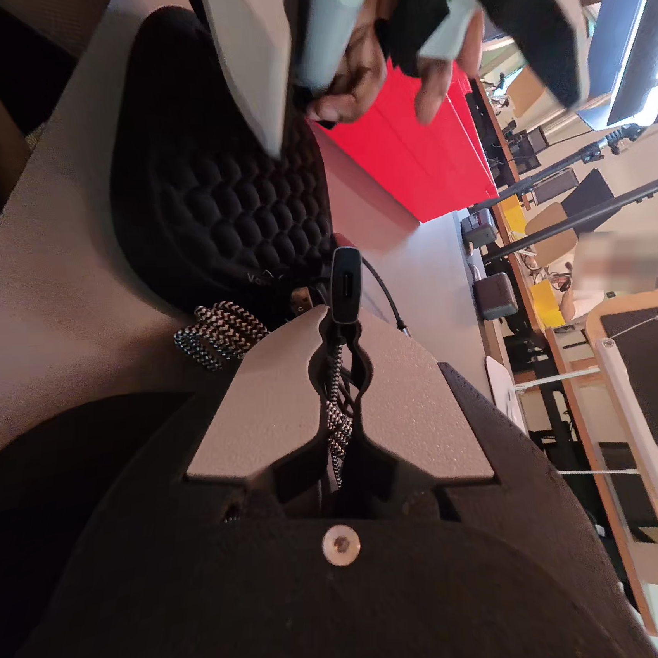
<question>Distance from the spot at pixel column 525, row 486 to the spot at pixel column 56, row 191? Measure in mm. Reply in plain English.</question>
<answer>Measured in 3D, the distance from the spot at pixel column 56, row 191 to the spot at pixel column 525, row 486 is 169 millimetres.</answer>
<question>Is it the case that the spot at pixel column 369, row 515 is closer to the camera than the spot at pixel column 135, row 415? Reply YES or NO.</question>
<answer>NO</answer>
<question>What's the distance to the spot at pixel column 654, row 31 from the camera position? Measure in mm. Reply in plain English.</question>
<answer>From the viewpoint of this photo, the spot at pixel column 654, row 31 is 522 millimetres away.</answer>
